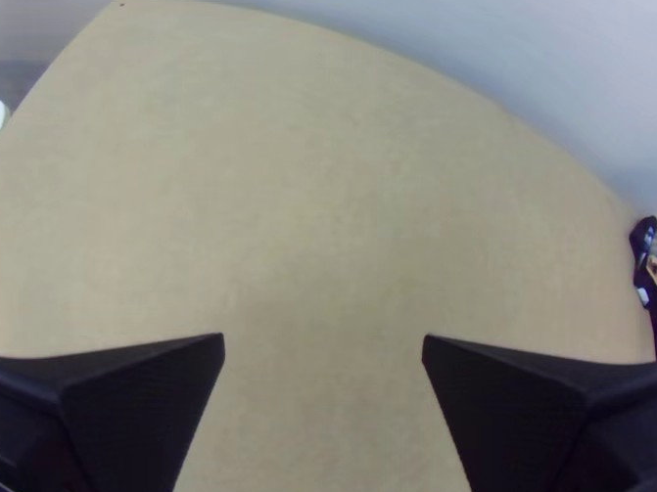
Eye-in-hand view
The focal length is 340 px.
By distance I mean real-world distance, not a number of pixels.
What's the distance between the spot at [333, 458] and the spot at [250, 335]? Tell me briefly. Answer: Approximately 11.1 centimetres.
Depth ordering question: the spot at [146, 26] in front of the spot at [333, 458] relative to the camera? Answer yes or no. Answer: no
Are the camera and the spot at [533, 318] less than 70 centimetres apart? Answer yes or no. Answer: yes
Guess how far the spot at [250, 335] is from the lens. Answer in a sentence. Answer: I'd estimate 22.8 centimetres.
How much farther into the scene does the spot at [391, 464] lie than the spot at [219, 491]? Answer in a sentence. Answer: That's about 4.1 centimetres.
What's the as-the-crow-flies distance from the spot at [533, 318] to the spot at [219, 491]? Tell me briefly. Answer: Somewhere around 34.1 centimetres.
